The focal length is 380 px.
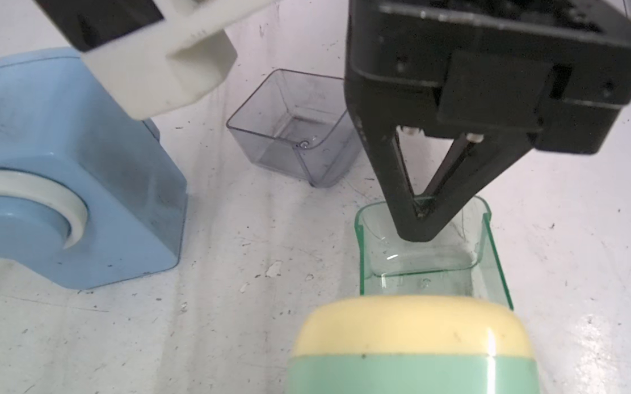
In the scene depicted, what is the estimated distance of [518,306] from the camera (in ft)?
0.48

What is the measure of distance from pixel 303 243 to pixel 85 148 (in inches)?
3.49

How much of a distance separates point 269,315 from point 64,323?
0.305ft

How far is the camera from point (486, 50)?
0.243 ft

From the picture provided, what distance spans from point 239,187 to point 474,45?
0.17 meters

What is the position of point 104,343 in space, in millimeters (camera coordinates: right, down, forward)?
(-88, 60, 184)

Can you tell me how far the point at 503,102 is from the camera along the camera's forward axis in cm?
8.0

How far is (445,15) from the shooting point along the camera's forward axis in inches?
2.83

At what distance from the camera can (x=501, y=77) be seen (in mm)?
77

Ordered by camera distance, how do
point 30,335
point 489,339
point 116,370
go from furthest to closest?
point 30,335, point 116,370, point 489,339

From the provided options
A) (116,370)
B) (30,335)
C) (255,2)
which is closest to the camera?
(255,2)

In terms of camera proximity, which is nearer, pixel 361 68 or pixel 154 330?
pixel 361 68

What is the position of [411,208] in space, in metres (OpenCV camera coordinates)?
(0.037, 0.004, 0.141)

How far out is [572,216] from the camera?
0.539 ft

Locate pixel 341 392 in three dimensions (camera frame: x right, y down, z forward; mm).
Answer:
(5, 33, 68)

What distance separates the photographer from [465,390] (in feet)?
0.20

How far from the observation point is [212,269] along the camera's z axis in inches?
7.67

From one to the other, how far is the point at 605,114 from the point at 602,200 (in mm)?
116

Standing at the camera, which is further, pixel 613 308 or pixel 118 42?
pixel 613 308

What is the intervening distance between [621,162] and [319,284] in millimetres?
167

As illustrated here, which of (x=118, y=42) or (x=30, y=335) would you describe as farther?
(x=30, y=335)

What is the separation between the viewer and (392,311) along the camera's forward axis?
7.2 centimetres
